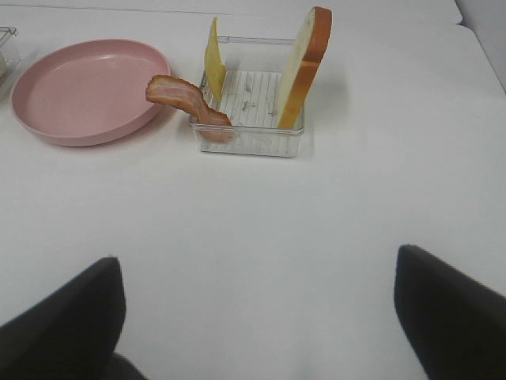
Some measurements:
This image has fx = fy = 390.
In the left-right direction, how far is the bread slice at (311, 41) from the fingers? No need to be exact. Right: 3 inches
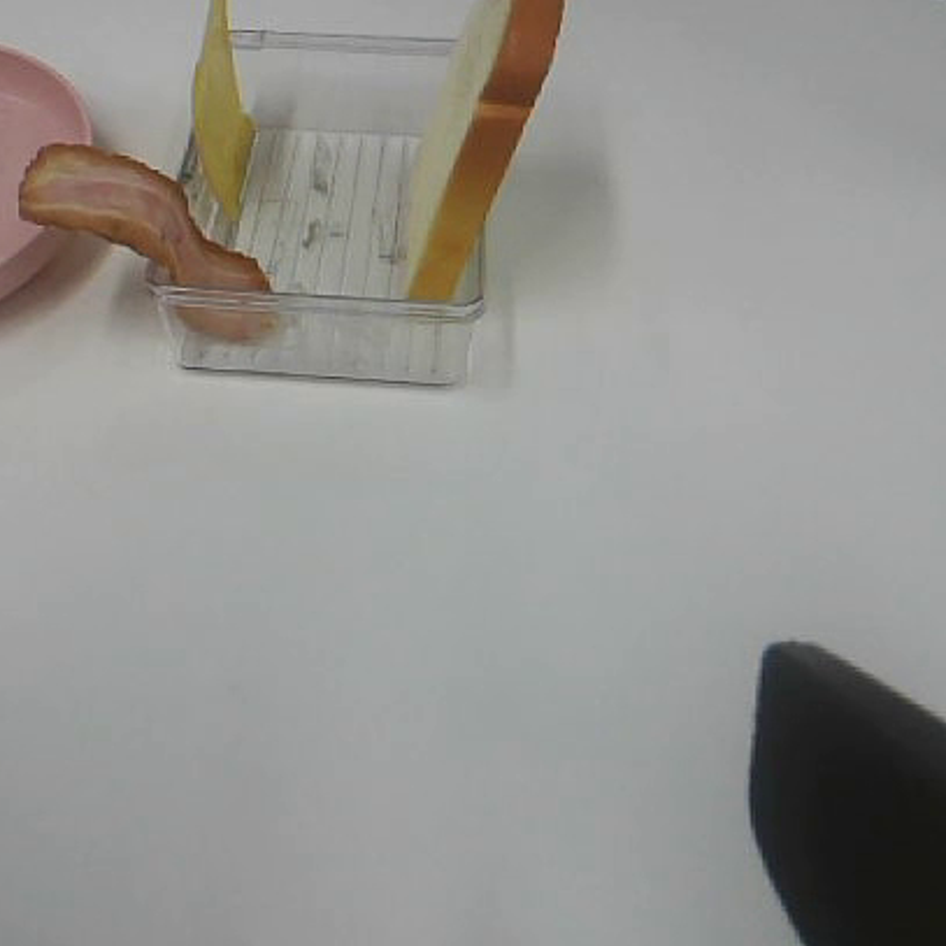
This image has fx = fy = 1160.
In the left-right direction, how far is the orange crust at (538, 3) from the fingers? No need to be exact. Right: 3 inches
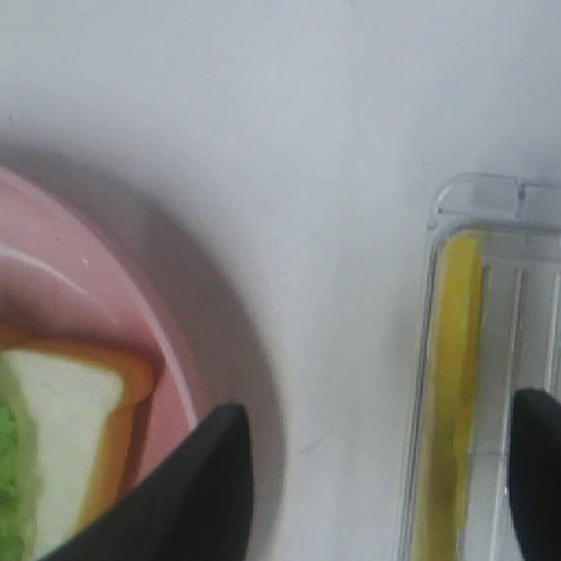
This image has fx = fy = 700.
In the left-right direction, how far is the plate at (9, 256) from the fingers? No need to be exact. Left: 4 inches
